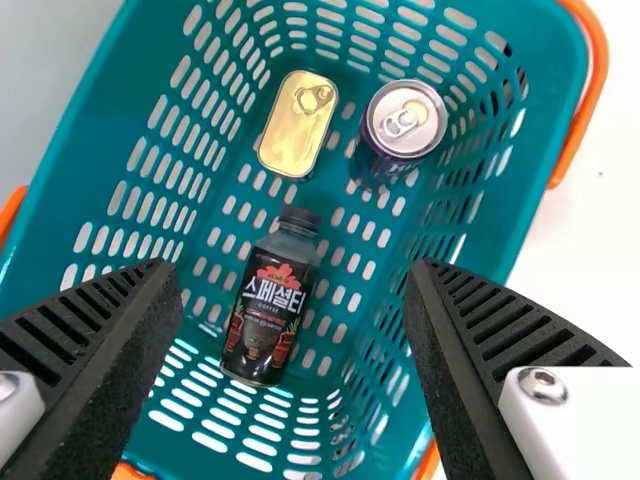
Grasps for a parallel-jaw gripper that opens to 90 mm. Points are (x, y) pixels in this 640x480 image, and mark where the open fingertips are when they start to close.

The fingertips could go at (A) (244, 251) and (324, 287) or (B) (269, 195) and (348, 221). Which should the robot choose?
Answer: A

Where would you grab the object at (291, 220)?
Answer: [[234, 277], [319, 305]]

